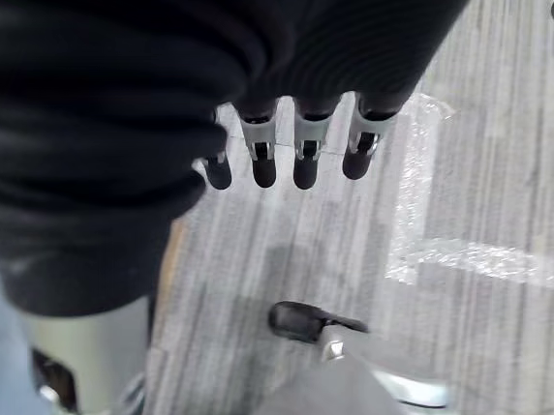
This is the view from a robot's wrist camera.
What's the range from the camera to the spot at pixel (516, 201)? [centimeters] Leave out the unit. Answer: 62.1
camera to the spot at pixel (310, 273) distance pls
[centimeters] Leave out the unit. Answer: 58.4
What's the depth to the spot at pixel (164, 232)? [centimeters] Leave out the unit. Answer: 7.6
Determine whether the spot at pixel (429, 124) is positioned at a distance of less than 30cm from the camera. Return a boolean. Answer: false
